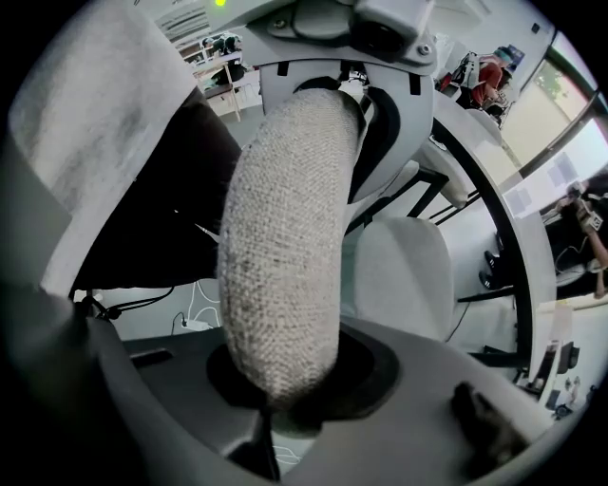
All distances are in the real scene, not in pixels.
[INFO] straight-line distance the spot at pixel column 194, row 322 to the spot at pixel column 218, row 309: 8 in
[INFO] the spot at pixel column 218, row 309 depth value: 30 in
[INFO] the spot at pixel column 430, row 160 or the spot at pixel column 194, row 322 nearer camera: the spot at pixel column 430, row 160
